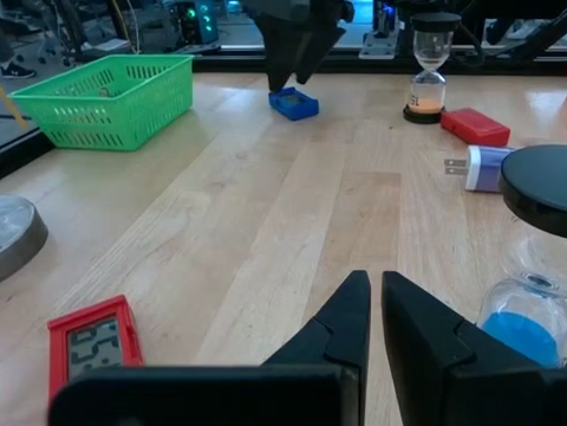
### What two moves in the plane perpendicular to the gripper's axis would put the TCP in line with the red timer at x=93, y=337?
left by 5.0 inches, down by 2.3 inches

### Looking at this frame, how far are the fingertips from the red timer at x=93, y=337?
~5.9 inches

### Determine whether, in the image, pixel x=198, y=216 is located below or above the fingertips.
above

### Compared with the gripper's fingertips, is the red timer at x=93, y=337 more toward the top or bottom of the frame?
bottom

